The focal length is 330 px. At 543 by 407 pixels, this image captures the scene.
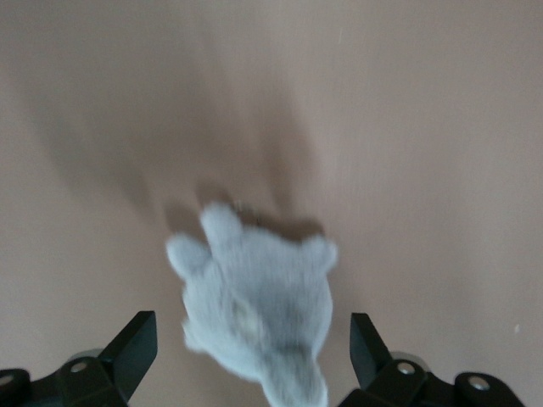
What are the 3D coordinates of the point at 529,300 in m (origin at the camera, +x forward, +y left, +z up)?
(0.259, -0.203, -0.074)

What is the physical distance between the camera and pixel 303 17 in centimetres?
18.5

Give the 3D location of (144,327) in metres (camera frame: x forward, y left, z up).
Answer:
(0.139, 0.055, -0.051)

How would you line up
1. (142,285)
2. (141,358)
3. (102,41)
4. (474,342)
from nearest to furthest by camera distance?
(141,358)
(102,41)
(142,285)
(474,342)

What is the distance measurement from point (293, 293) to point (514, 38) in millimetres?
202

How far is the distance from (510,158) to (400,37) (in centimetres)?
11.1

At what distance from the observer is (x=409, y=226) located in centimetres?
23.4

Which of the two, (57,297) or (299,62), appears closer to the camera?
(299,62)

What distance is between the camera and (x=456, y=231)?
9.29 inches

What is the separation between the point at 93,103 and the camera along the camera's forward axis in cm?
19.8

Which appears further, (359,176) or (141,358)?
(359,176)

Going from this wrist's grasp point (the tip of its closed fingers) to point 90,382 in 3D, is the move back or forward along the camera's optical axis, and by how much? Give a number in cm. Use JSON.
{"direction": "back", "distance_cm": 6.5}

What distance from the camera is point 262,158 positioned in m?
0.214

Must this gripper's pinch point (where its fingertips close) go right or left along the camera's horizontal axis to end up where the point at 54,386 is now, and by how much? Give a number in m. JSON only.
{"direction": "left", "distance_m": 0.057}

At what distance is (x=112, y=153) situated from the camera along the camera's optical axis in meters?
0.209

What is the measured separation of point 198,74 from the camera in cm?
19.4

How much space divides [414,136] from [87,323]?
27.7 centimetres

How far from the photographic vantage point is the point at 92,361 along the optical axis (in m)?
0.110

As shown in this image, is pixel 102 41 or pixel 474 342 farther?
pixel 474 342

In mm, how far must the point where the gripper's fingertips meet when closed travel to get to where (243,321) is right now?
40

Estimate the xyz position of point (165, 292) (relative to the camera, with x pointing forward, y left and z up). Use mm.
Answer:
(247, 82, -65)

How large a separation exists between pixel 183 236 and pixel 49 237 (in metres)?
0.094

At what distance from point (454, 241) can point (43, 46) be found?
29.3 cm

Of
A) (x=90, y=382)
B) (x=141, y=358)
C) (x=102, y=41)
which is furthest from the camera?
(x=102, y=41)

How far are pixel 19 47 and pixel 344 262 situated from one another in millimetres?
243

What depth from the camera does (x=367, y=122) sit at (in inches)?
8.15

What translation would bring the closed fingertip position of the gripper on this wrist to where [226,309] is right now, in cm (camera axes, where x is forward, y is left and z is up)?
(3.8, 1.9, -0.1)
